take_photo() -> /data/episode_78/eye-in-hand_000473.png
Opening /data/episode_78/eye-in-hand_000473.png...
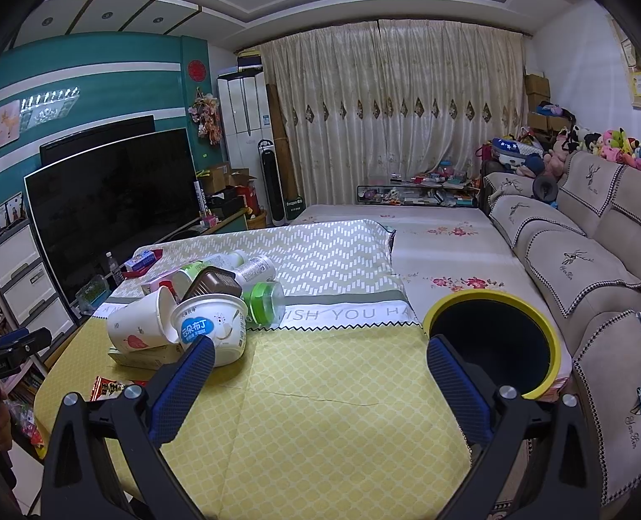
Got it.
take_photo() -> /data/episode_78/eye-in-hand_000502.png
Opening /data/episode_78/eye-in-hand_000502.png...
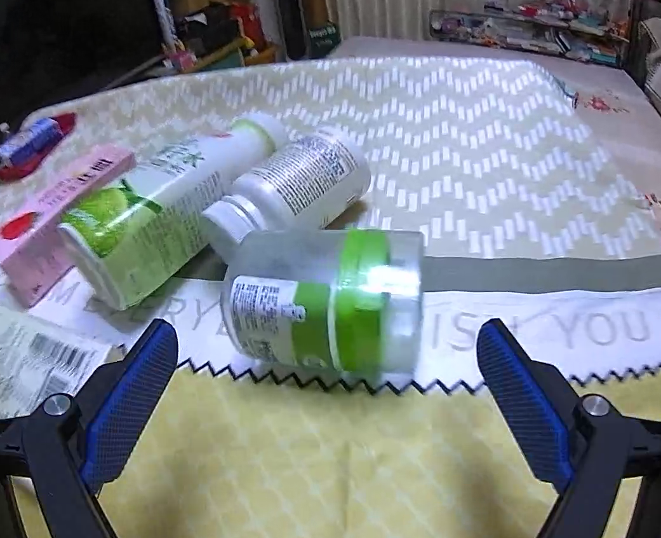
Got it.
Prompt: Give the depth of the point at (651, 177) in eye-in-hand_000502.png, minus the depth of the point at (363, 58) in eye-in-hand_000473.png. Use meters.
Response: -1.17 m

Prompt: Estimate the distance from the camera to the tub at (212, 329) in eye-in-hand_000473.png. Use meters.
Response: approximately 0.24 m

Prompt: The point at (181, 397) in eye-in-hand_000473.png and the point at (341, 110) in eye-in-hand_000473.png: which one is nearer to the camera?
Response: the point at (181, 397) in eye-in-hand_000473.png

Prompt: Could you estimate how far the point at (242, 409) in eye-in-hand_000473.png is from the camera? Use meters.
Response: approximately 0.22 m

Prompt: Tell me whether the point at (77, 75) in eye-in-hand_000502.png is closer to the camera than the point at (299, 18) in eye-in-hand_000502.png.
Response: yes

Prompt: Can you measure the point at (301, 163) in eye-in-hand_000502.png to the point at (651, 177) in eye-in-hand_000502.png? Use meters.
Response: approximately 1.40 m

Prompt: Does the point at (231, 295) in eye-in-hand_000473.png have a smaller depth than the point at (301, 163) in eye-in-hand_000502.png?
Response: no

